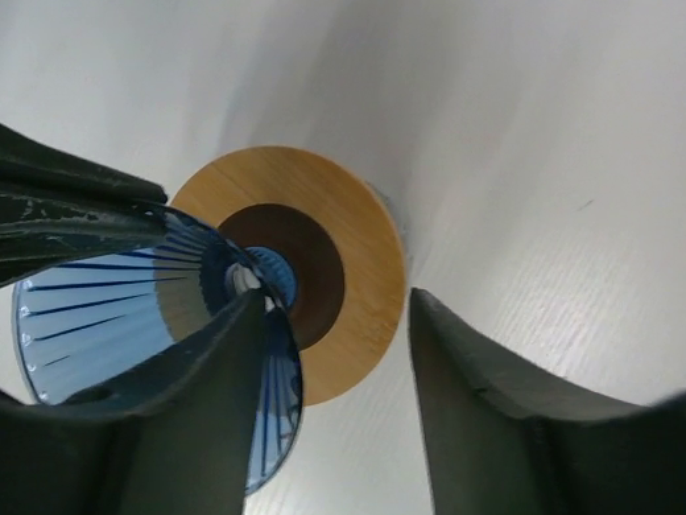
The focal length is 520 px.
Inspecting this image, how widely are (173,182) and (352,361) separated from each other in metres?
0.199

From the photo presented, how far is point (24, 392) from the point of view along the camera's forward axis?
1.330ft

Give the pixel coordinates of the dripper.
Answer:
[98,318]

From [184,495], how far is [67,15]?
388 millimetres

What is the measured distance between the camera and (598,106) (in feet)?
0.940

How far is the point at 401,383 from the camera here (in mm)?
334

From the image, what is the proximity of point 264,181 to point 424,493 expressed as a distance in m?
0.234

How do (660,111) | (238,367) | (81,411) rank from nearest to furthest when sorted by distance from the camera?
(81,411), (238,367), (660,111)

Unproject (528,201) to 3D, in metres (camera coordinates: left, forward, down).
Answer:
(-0.109, 0.302, -0.033)

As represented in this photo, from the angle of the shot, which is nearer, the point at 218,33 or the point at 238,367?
the point at 238,367

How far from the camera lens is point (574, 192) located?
295 mm

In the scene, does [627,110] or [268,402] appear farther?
[627,110]

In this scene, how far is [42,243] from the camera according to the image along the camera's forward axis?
0.143 meters

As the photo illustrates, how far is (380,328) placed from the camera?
0.734 ft

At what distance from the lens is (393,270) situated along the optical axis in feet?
0.739

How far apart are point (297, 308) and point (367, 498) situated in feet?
0.621

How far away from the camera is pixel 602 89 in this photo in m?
0.285

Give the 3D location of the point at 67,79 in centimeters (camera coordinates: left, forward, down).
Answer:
(19.7, 36.2, -12.7)
